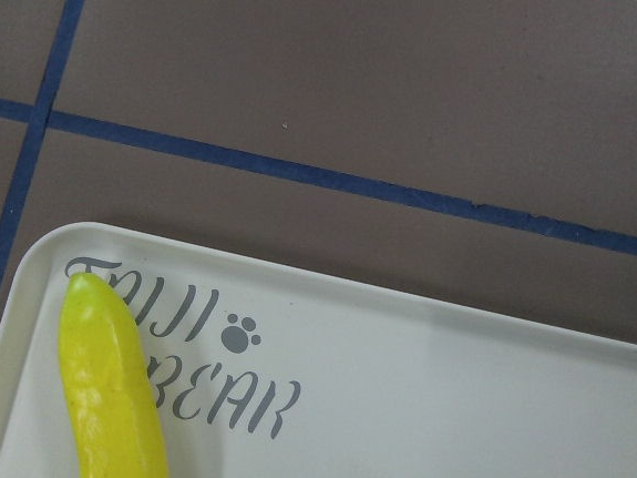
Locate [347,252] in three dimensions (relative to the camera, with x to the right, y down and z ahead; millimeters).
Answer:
(15, 7, 270)

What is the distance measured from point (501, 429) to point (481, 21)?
21.9 cm

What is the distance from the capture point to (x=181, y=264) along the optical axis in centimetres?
26.4

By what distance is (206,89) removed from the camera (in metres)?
0.277

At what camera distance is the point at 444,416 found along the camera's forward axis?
0.260 meters

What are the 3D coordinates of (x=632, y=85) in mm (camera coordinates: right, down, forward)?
(175, -85, 286)

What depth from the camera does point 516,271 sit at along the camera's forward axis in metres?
0.272

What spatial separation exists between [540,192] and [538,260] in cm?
3.7

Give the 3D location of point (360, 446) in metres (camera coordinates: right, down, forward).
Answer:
(0.021, 0.103, 0.257)

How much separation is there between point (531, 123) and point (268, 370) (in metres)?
0.193

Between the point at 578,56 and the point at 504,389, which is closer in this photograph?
the point at 504,389

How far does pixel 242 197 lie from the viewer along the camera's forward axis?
0.891 feet

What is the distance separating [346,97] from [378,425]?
17.2 centimetres

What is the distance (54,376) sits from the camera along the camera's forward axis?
257 millimetres

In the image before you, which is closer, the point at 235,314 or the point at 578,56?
the point at 235,314

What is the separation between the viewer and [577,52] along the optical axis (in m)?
0.287

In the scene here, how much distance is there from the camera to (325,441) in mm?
257

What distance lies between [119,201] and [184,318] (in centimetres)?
7.1

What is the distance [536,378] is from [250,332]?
0.484ft

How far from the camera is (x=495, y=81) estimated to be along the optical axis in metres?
0.283
